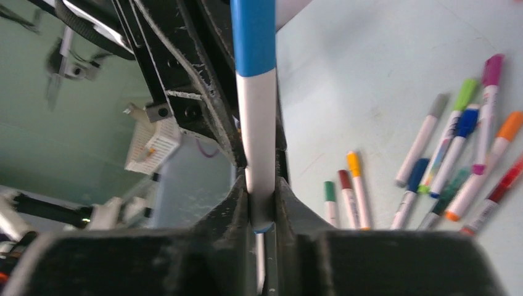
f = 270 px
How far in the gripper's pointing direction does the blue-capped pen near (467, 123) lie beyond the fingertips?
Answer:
11.6 centimetres ahead.
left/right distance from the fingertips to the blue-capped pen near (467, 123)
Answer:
It's 21.7 centimetres right.
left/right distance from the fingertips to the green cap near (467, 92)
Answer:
Should be 22.7 centimetres right.
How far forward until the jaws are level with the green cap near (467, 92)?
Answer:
That'd be 15.1 centimetres.
